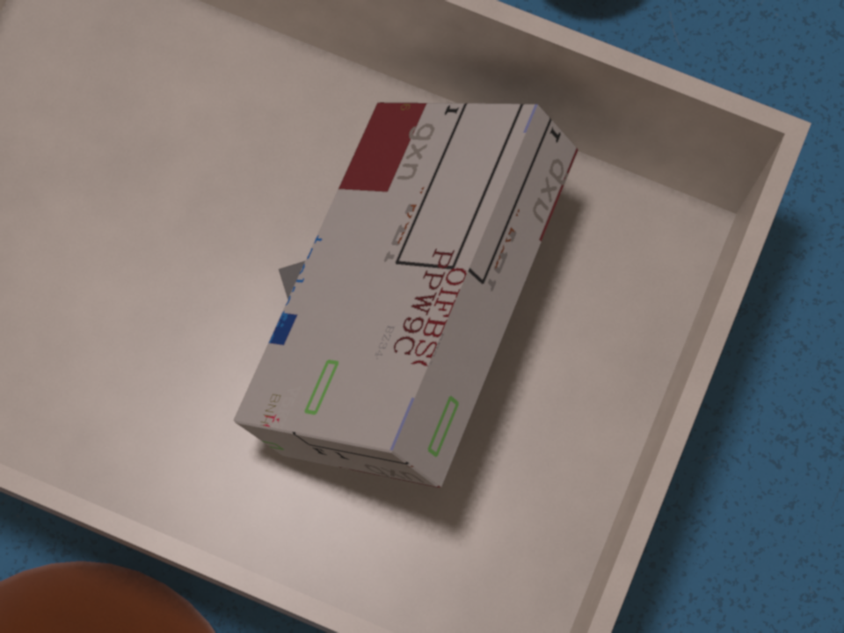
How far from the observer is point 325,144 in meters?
0.821

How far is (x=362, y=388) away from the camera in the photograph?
70.3 centimetres

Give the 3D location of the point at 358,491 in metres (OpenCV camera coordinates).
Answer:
(-0.029, 0.080, 0.785)

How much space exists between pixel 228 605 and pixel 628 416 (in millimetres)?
200

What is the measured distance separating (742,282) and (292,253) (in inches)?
8.90

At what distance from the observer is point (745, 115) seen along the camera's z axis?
70.0 centimetres

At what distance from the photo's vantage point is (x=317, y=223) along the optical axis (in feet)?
2.666

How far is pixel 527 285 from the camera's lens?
0.805m

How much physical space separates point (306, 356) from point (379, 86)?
6.36 inches

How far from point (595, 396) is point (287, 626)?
17.4 cm

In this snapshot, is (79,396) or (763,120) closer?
(763,120)

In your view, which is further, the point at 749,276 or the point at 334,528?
the point at 334,528

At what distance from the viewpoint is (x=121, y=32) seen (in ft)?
2.738

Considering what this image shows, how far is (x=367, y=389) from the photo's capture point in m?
0.701

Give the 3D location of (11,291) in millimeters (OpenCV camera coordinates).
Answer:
(-191, -12, 807)

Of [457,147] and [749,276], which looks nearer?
[749,276]

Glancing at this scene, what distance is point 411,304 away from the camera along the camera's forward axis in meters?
0.711
